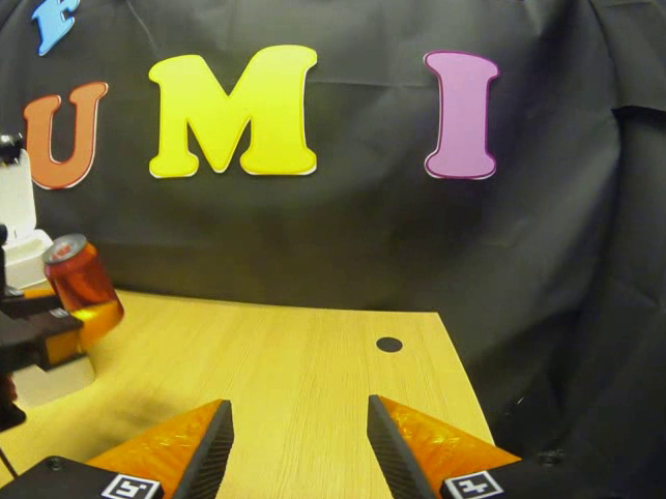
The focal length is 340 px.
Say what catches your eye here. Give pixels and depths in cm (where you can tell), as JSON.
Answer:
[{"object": "bin", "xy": [25, 238], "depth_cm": 41.1}, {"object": "desk", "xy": [278, 362], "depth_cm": 55.3}, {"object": "pop can", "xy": [85, 291]}]

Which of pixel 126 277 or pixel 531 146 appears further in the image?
pixel 126 277

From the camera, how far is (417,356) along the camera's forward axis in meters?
0.587

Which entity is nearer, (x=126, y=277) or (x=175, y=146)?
(x=175, y=146)

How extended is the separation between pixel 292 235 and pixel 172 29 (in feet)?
1.959

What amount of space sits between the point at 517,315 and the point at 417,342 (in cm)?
29.0

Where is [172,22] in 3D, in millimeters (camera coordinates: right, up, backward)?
(-334, 581, -501)

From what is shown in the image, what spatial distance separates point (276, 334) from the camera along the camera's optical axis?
63.8 centimetres

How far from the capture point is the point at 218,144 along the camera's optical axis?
1.863ft

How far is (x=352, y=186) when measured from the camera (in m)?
0.597

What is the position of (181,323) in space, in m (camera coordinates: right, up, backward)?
(-0.325, -0.182, -0.647)

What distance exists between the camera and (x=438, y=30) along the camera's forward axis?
516mm

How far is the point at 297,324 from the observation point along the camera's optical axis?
681mm

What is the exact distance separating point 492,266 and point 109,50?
1.033 meters

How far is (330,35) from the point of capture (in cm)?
51.8

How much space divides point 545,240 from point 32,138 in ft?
4.222

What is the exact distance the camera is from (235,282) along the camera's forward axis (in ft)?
2.299

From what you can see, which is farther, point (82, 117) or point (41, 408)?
point (82, 117)
